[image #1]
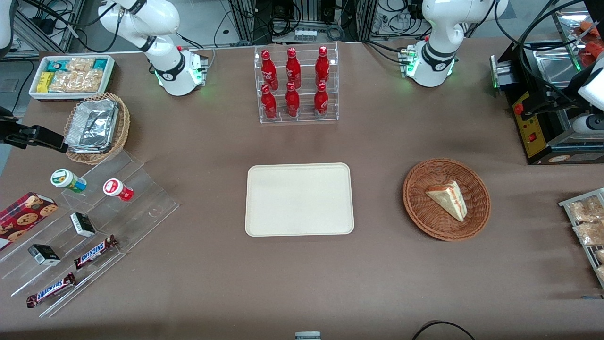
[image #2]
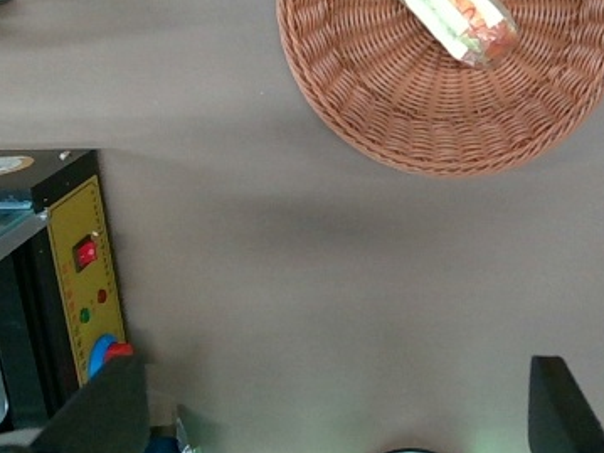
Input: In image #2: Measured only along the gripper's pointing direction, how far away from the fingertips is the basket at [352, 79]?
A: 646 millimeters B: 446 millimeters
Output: B
